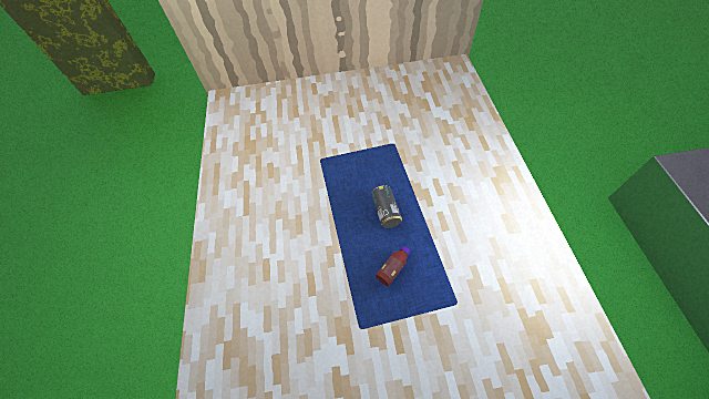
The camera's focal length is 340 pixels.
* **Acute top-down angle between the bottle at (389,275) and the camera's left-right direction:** 51°
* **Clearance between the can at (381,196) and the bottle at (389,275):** 7.7 centimeters
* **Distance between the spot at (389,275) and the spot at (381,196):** 24.5 centimeters
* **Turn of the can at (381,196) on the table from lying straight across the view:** 76°
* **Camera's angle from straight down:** 32°
